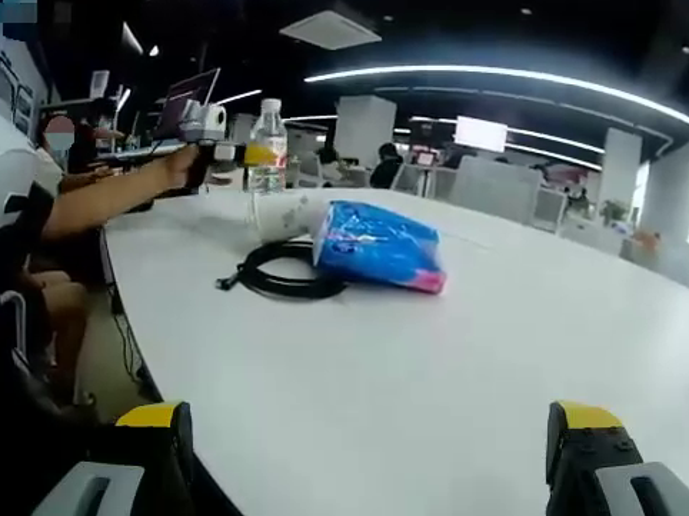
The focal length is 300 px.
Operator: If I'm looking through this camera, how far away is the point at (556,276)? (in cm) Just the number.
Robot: 42.9
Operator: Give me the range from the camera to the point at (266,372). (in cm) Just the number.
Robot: 17.7
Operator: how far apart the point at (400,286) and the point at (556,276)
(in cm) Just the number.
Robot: 32.0
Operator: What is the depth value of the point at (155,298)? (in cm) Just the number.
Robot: 24.2
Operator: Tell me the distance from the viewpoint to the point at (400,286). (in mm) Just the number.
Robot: 326
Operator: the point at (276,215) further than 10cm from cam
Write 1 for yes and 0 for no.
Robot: 1
